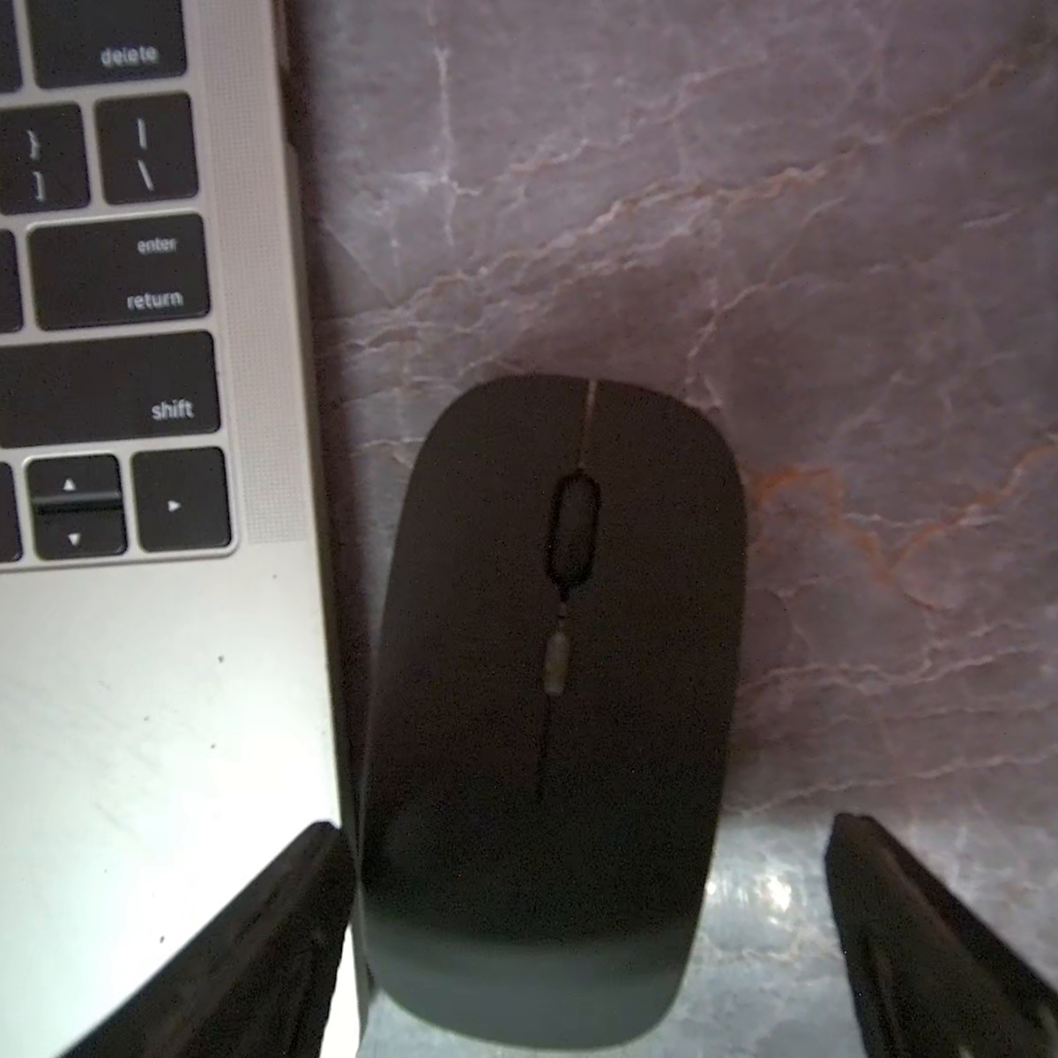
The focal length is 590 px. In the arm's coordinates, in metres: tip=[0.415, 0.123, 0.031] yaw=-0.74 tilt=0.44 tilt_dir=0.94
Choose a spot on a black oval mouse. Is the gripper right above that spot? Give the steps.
Black oval mouse: at (554, 686)
Where the gripper would land: (587, 857)
Offset right in the image: about -0.006 m
Offset up in the image: about 0.026 m
Image right, in the arm's axes = (cos(yaw), sin(yaw)) = (cos(-0.74), sin(-0.74)) = (0.738, -0.674)
Image up, in the arm's axes = (-sin(yaw), cos(yaw)) = (0.674, 0.738)
Move = offset right * image right + offset up * image up = -0.006 * (0.738, -0.674) + 0.026 * (0.674, 0.738) = (0.013, 0.023) m
Target = tip + move = (0.415, 0.123) + (0.013, 0.023) = (0.428, 0.146) m
Length of the move = sqrt(0.013^2 + 0.023^2) = 0.026 m
Lined up (within 0.02 m)? 0.026 >= 0.02, so no
